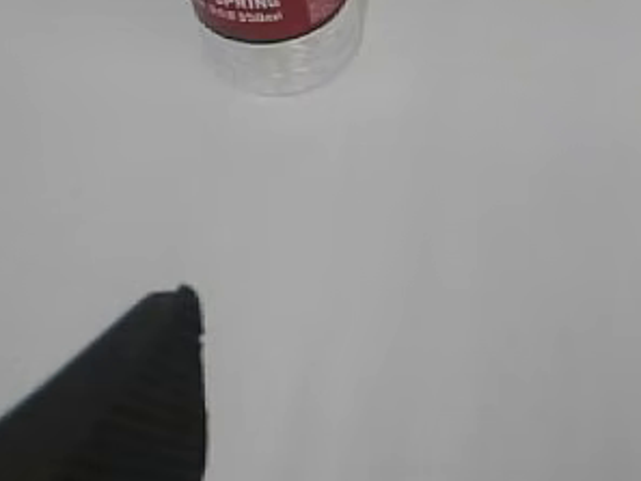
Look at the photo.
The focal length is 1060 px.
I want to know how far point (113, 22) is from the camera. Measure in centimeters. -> 45.6 cm
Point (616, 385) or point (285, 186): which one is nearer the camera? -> point (616, 385)
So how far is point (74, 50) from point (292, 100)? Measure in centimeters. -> 9.6 cm
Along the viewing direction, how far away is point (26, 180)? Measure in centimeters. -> 41.8 cm
